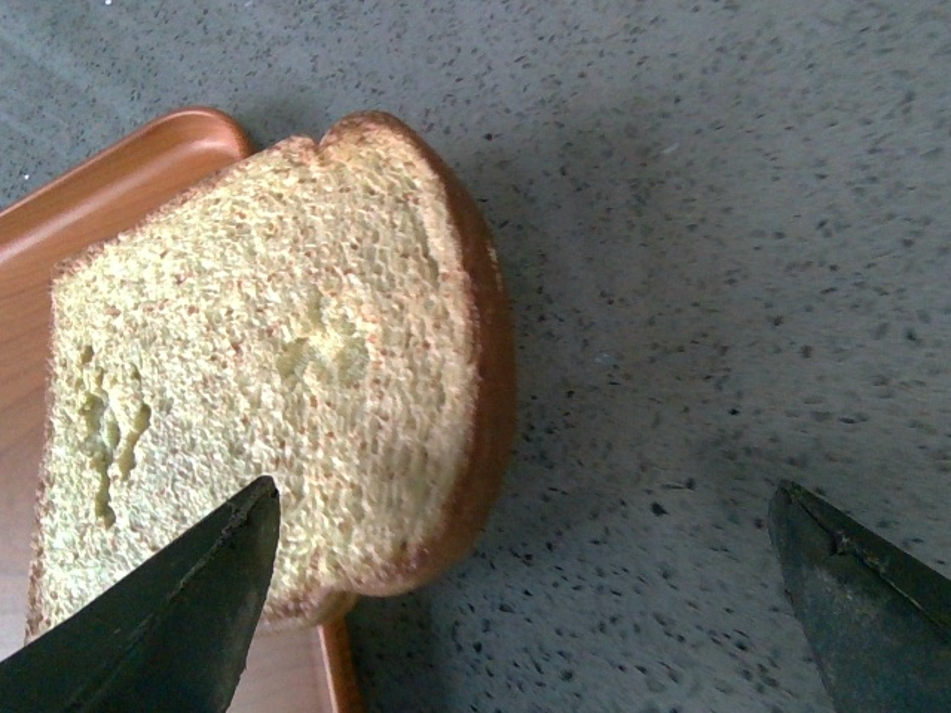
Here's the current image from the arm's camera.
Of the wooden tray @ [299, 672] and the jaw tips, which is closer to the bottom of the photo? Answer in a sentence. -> The wooden tray @ [299, 672] is closer to the bottom edge than the jaw tips.
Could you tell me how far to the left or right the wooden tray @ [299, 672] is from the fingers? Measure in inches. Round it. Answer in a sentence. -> To line the gripper up with the wooden tray @ [299, 672], it needs to move 2 in to the left.
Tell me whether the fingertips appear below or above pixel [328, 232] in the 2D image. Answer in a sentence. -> In the 2D image, the fingertips are below pixel [328, 232].
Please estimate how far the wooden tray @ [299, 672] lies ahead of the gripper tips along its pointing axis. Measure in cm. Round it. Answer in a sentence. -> Projected onto the approach axis, the distance from the fingertips to the wooden tray @ [299, 672] comes to 1 cm.
